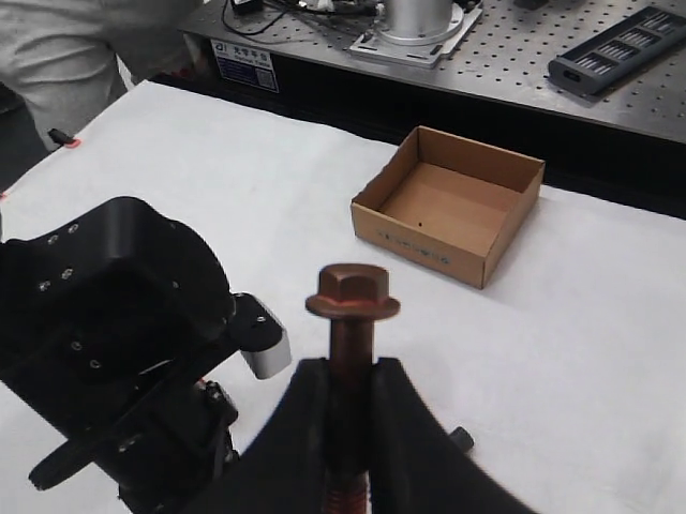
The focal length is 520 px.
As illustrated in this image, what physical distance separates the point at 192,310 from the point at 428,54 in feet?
1.80

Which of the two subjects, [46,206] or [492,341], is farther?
[46,206]

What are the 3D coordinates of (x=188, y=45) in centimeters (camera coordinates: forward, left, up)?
(85.5, 25.8, 30.3)

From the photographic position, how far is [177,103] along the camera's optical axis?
79.1 centimetres

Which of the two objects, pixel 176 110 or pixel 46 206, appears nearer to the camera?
pixel 46 206

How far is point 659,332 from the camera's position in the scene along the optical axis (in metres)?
0.46

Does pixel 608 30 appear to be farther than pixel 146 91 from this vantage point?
No

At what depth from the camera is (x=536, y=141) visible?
627 mm

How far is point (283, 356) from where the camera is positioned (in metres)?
0.29

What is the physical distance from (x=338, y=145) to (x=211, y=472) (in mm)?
478

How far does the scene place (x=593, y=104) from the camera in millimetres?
589

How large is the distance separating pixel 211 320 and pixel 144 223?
0.05 m

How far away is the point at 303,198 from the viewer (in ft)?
2.05

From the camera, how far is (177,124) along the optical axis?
2.480 feet

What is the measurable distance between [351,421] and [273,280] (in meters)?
0.45

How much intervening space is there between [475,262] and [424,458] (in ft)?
1.40

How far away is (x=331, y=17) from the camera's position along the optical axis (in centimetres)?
78.5

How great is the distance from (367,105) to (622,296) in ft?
1.34

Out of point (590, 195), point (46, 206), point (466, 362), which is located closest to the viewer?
point (466, 362)

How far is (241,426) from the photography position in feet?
1.48

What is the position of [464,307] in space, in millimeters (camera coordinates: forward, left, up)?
(502, -111, -71)

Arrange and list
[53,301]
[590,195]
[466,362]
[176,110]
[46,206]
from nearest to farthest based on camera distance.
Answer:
1. [53,301]
2. [466,362]
3. [590,195]
4. [46,206]
5. [176,110]

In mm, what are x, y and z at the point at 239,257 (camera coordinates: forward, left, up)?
(578, 119, -26)
